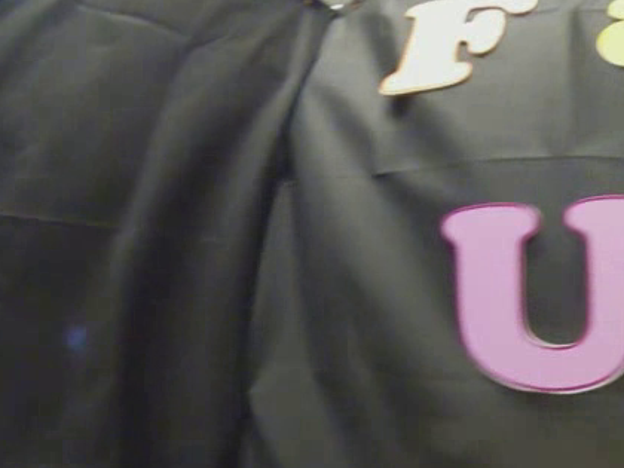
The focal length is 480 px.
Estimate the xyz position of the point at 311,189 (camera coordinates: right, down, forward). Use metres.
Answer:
(-0.006, -0.091, 0.892)

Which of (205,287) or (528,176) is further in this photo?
(205,287)

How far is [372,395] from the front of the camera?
735 millimetres

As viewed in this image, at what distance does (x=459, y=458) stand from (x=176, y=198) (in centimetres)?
66.9

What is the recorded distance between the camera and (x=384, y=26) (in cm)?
98.9

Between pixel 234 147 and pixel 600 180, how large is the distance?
0.647 meters

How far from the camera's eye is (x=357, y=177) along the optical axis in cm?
84.7

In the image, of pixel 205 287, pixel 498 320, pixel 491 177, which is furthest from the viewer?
pixel 205 287

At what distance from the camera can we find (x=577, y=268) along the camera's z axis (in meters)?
0.561

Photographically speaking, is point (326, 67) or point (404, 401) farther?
point (326, 67)

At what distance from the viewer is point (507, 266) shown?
24.51 inches

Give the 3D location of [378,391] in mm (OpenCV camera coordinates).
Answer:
(98, 285, 731)

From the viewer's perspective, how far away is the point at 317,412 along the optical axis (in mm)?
792

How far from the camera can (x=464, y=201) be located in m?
0.703

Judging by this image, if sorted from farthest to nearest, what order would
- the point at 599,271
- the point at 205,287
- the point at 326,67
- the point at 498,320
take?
the point at 326,67
the point at 205,287
the point at 498,320
the point at 599,271

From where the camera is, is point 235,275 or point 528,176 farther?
point 235,275

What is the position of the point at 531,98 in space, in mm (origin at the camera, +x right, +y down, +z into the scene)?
(324, -265, 699)

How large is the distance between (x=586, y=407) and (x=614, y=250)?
0.251 metres

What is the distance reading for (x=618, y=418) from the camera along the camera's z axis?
47.3cm

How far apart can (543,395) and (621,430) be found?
12.4cm

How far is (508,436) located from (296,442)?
1.291ft

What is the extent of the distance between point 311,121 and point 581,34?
53.1cm

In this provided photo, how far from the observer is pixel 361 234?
79.8 centimetres
